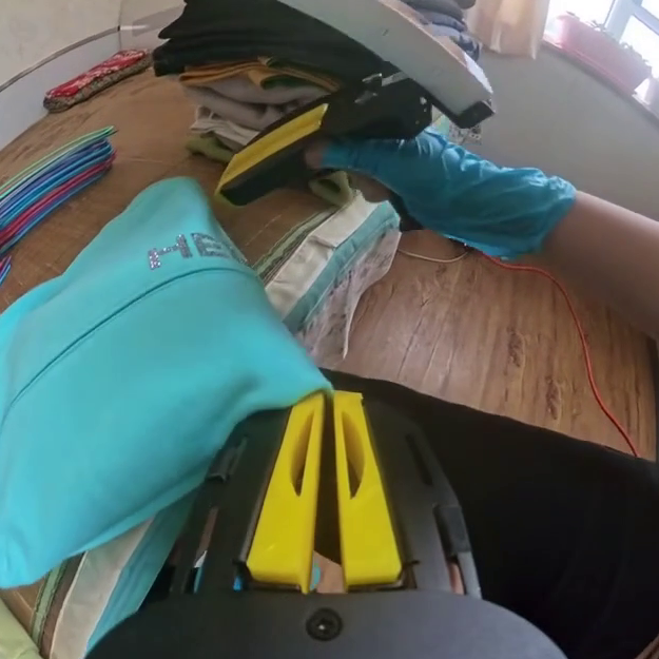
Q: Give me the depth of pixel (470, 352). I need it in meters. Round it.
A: 0.88m.
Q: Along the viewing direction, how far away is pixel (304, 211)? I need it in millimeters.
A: 351mm.
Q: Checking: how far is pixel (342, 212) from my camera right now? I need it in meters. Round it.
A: 0.36m.
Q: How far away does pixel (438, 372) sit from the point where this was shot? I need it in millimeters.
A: 822mm.
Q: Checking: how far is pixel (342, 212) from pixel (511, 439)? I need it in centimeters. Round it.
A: 31cm.
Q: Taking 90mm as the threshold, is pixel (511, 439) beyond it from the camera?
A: Yes.
